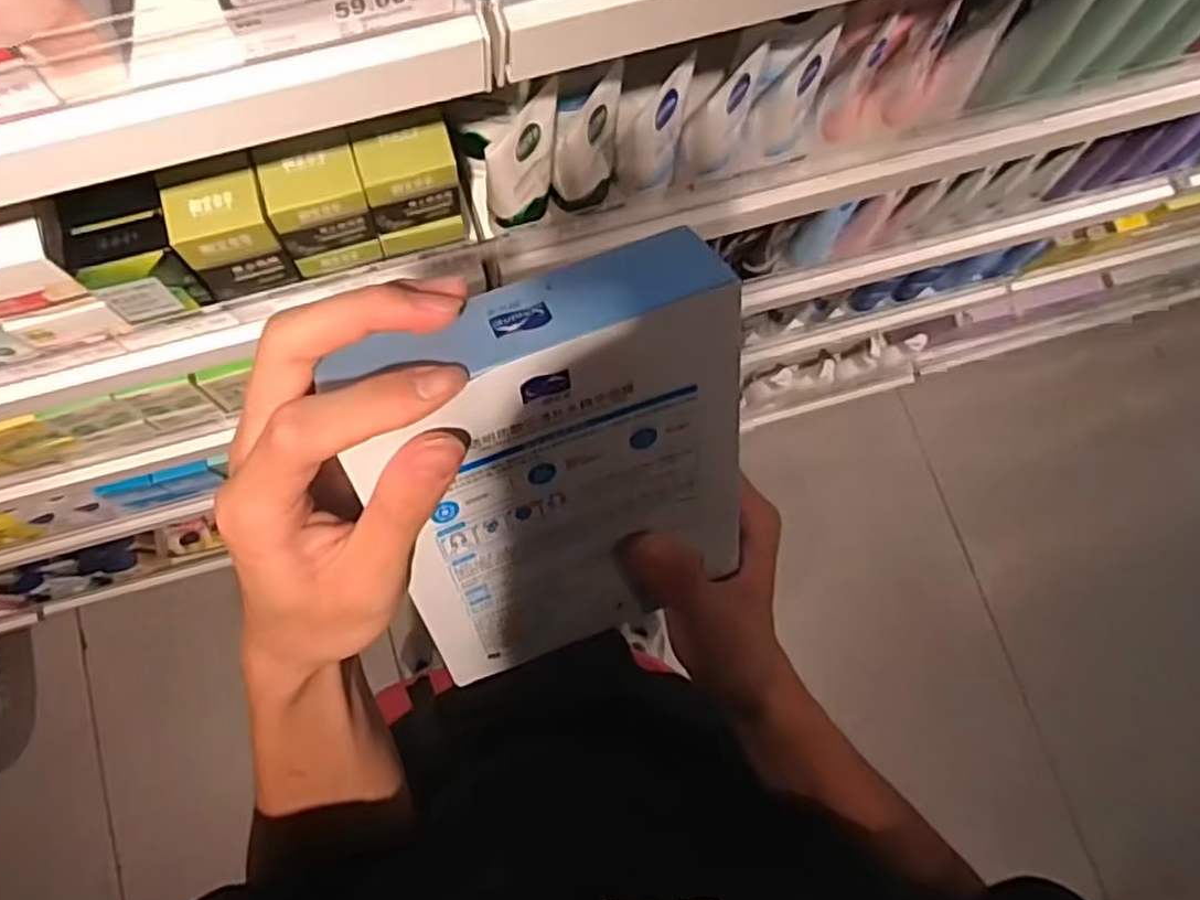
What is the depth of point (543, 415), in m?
0.291
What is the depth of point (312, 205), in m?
0.520
